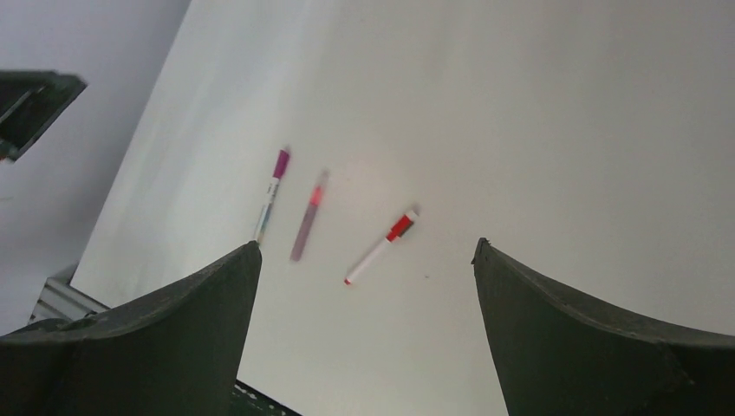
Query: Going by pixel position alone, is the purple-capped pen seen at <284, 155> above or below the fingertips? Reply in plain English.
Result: The purple-capped pen seen at <284, 155> appears above the fingertips in the 2D image.
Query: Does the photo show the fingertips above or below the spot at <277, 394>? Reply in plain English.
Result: The fingertips appear above the spot at <277, 394> in the photo.
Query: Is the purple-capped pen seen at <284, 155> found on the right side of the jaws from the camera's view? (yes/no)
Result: no
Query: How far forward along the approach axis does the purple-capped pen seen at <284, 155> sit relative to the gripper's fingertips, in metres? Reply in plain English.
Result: 0.309 metres ahead.
